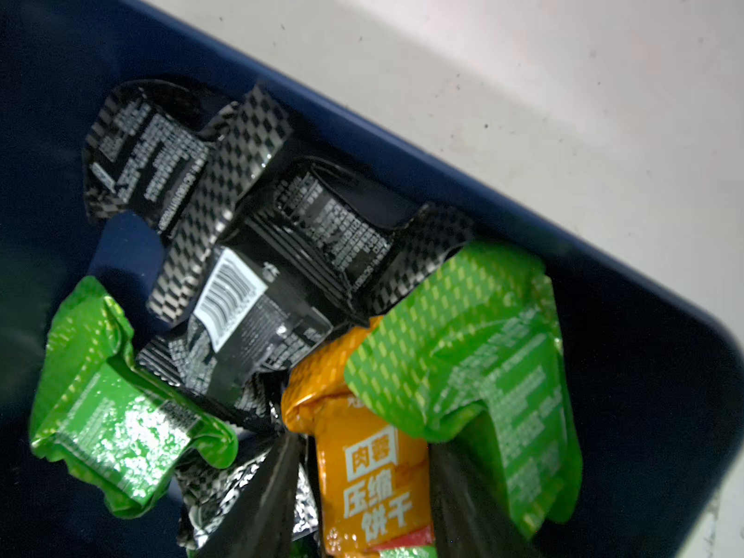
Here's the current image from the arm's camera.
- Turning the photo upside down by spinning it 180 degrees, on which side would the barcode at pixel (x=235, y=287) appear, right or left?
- right
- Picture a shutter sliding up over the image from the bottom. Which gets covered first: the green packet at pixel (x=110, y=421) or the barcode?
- the green packet
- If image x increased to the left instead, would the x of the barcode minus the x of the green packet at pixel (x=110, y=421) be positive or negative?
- negative
